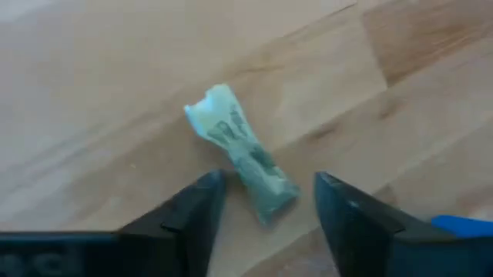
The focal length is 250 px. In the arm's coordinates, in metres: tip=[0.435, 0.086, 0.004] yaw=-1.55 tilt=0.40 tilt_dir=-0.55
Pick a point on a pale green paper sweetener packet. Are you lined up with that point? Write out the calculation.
Pale green paper sweetener packet: at (216, 116)
Spot straight below the gripper: (271, 184)
Gap right in the image ≈ -0.025 m
Gap up in the image ≈ 0.029 m
Image right, in the arm's axes = (cos(yaw), sin(yaw)) = (cos(-1.55), sin(-1.55)) = (0.021, -1.000)
Image up, in the arm's axes = (-sin(yaw), cos(yaw)) = (1.000, 0.021)
Move = gap right × image right + gap up × image up = -0.025 × (0.021, -1.000) + 0.029 × (1.000, 0.021) = (0.028, 0.026) m
Target = tip + move = (0.435, 0.086) + (0.028, 0.026) = (0.463, 0.112) m
Distance to move = √(0.028² + 0.026²) = 0.038 m
Lined up (within 0.02 m)? 0.038 ≥ 0.02, so no
